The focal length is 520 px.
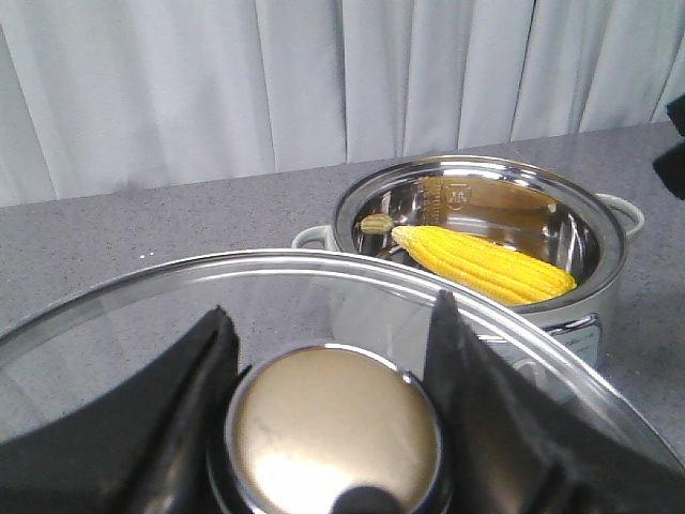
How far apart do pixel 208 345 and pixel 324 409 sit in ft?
0.08

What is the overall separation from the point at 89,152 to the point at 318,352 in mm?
734

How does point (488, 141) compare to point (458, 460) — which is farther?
point (488, 141)

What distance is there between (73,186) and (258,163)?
0.871 ft

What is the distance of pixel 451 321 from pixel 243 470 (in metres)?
0.05

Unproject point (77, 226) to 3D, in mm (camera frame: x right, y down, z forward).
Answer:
(-356, -9, 709)

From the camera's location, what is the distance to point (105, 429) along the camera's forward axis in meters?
0.07

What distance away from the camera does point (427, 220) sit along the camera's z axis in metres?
0.54

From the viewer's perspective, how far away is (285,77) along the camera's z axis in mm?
736

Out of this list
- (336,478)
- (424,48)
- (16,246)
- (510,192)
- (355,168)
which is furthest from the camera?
(355,168)

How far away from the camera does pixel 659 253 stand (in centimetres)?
61.3

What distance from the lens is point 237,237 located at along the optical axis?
675 mm

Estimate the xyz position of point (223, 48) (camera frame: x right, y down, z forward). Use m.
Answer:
(-0.160, -0.245, 0.702)

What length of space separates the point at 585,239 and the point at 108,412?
0.44 metres

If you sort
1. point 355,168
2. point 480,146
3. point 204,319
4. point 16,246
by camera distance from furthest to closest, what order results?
point 480,146
point 355,168
point 16,246
point 204,319

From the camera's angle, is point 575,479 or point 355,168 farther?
point 355,168

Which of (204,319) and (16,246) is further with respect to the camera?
(16,246)

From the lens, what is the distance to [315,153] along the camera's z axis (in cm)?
81.6

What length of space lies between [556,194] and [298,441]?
0.45 m

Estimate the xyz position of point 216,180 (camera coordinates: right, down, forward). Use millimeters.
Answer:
(-195, -81, 809)

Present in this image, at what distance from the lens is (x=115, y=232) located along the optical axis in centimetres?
69.3

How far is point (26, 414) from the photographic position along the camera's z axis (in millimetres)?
169

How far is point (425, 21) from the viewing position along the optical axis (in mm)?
737
